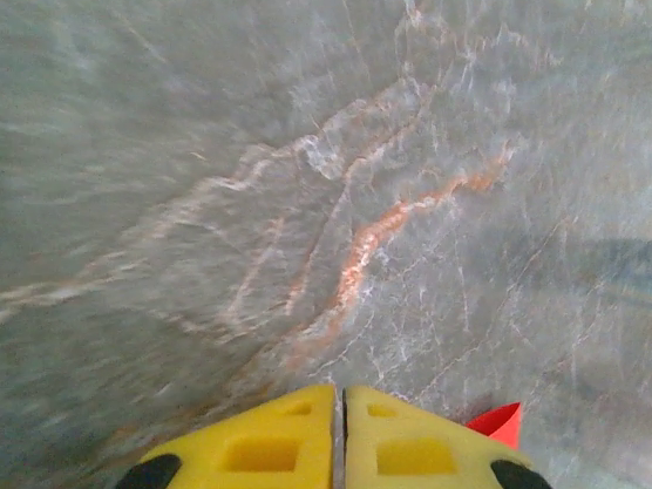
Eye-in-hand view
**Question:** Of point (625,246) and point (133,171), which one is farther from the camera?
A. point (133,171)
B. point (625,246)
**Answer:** B.

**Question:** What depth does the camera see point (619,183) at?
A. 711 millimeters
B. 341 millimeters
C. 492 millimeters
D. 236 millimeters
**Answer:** D.

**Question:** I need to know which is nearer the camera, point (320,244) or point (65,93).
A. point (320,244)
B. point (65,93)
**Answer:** B.

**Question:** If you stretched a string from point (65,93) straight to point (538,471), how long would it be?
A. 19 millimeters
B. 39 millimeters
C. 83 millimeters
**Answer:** C.

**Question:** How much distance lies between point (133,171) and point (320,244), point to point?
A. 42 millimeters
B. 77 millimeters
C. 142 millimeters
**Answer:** A.

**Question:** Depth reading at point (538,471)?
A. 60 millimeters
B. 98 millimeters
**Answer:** A.

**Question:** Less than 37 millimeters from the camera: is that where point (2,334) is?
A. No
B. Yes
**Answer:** A.

